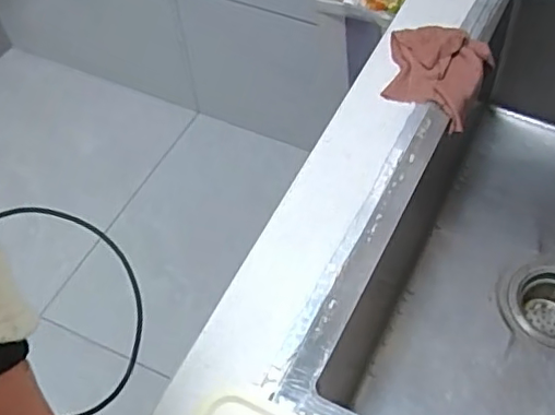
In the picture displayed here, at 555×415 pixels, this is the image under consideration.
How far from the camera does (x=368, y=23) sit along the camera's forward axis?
2.679ft

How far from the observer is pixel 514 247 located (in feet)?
2.455

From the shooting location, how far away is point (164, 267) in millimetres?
1454

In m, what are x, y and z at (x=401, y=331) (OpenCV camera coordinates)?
(0.136, 0.136, 0.683)

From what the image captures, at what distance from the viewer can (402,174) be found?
0.579 m

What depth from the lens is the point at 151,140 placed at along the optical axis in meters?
1.646

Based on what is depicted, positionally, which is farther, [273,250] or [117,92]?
[117,92]

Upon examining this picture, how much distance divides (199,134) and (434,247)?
0.997 meters

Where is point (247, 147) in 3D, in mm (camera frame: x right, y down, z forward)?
(-76, -152, 1615)

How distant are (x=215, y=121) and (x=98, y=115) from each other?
327mm

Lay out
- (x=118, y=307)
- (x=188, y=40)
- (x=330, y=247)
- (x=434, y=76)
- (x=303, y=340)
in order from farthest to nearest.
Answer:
(x=188, y=40), (x=118, y=307), (x=434, y=76), (x=330, y=247), (x=303, y=340)

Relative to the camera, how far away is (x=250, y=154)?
5.274 feet

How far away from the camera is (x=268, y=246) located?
55.1 cm

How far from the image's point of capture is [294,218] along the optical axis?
0.565 meters

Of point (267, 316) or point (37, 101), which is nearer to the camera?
point (267, 316)

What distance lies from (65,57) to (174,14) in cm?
45.9

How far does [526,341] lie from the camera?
0.677 m

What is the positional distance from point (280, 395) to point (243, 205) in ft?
3.578

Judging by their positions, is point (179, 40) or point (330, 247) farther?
point (179, 40)

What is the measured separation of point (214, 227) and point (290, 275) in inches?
39.36

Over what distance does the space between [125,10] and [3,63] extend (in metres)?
0.499

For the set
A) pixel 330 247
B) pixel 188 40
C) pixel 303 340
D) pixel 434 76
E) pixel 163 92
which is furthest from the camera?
pixel 163 92

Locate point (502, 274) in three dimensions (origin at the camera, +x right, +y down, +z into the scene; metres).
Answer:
(0.264, 0.079, 0.725)
